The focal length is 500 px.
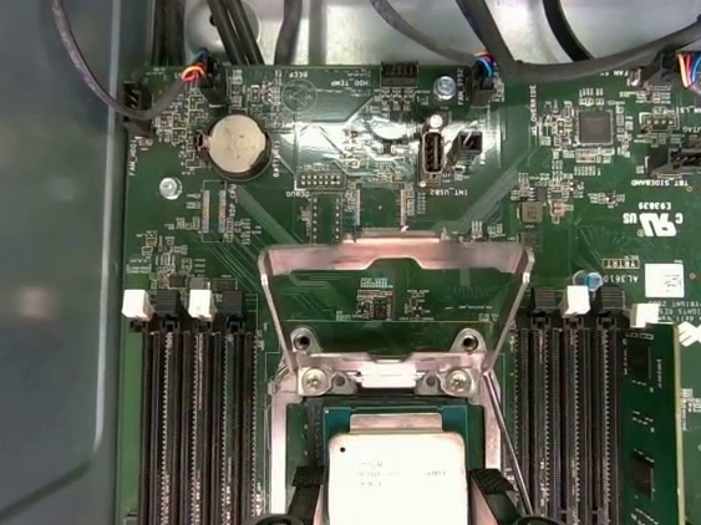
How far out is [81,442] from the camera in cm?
15.0

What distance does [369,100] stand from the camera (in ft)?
0.566

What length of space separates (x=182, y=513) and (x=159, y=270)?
0.081m

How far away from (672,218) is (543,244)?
0.046 m

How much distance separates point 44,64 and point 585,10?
0.602ft

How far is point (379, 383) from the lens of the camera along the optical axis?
16.0 cm

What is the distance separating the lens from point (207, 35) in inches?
7.56

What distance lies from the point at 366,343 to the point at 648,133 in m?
0.121

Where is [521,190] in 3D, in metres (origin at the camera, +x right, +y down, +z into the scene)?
(0.058, -0.024, 0.168)

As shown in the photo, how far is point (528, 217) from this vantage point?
16.5 centimetres

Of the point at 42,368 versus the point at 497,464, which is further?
the point at 497,464

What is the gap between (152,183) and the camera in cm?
17.2

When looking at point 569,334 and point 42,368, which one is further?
point 569,334

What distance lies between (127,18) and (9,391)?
0.433 feet

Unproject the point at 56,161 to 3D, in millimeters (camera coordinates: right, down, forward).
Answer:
(-82, -28, 139)

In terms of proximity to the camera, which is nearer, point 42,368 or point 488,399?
point 42,368

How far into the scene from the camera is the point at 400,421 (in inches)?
6.02

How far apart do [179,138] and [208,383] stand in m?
0.085

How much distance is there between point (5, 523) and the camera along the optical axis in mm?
118

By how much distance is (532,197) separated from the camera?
0.551 feet

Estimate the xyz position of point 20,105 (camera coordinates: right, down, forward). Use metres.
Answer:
(-0.083, -0.039, 0.125)
